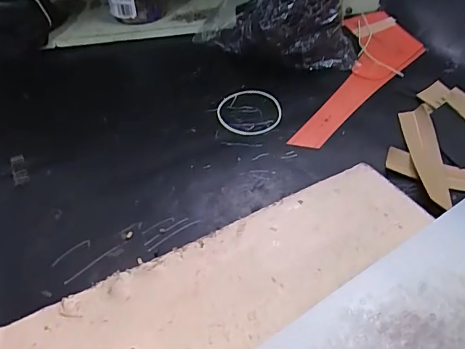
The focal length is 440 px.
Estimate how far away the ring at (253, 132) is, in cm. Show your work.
Opposite edges: (216, 112), (281, 112)
True size ≈ 6.9 cm
Apparent size = 281 − 216 = 65 px
Distance = focal length × true size / apparent size = 440 × 6.9 / 65 = 46.7 cm
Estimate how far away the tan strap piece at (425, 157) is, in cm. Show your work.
Opposite edges: (413, 110), (446, 209)
True size ≈ 9.5 cm
Apparent size = √((446 − 413)² + (209 − 110)²) = 104 px
Distance = focal length × true size / apparent size = 440 × 9.5 / 104 = 40.2 cm
